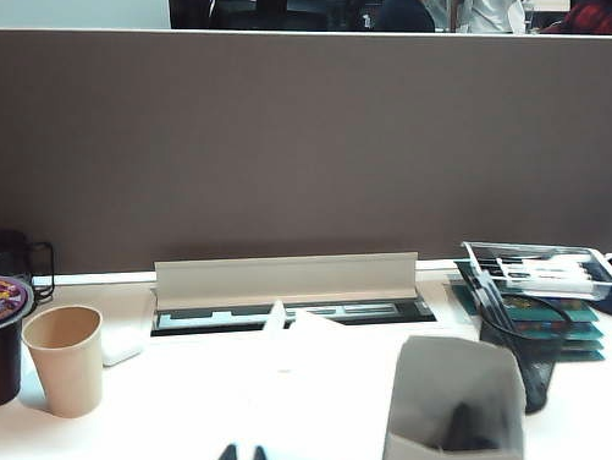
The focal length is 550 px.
does the camera sit more than 200 mm from the mask @ (461, 428)

Yes

Tell me the distance from the viewpoint to the point at (0, 96). Use mm.

661 mm

Guess how far the point at (258, 1) is from the lens. Use mm.

2293 mm

Using depth, how far is the point at (258, 1) from the point at (14, 376) (mm)?

2039 mm

Report the point-to-point distance between the mask @ (461, 428) and the point at (310, 131). Use mm.

437 mm

does the point at (310, 131) sit further than 1000 mm away from the lens

No

